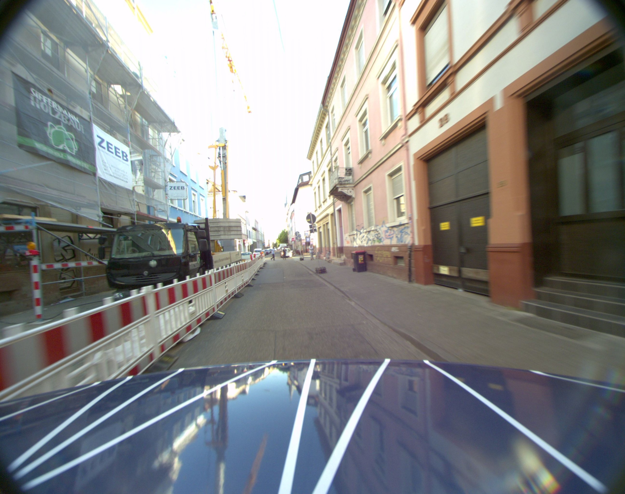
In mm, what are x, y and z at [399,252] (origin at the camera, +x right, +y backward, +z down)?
(3025, -7700, 103)

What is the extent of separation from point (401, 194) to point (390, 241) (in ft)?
5.88

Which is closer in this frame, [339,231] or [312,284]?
[312,284]

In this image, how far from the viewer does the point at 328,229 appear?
66.3ft

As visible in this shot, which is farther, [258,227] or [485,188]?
[258,227]

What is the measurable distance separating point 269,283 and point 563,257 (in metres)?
9.48

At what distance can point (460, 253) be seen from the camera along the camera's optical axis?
17.9 ft

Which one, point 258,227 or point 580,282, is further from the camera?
point 258,227

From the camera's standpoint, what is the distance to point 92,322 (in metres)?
2.12

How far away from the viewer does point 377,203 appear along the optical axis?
9.38 metres

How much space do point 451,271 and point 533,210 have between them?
7.79 ft

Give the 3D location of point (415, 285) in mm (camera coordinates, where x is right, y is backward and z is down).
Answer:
(3202, -6934, 1138)

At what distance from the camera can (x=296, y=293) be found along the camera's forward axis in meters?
8.00

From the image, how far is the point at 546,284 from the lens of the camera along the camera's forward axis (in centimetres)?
386

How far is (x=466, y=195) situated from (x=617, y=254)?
2531 millimetres

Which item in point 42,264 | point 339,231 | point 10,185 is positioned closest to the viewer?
point 10,185

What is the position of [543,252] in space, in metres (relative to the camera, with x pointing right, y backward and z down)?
(4.04, -3.85, 0.06)

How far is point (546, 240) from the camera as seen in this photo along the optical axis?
386cm

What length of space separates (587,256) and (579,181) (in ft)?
4.63

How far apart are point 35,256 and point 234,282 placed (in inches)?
265

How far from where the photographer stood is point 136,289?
594 centimetres

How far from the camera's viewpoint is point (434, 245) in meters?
6.41

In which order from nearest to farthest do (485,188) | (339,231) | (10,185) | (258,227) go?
(485,188) < (10,185) < (339,231) < (258,227)
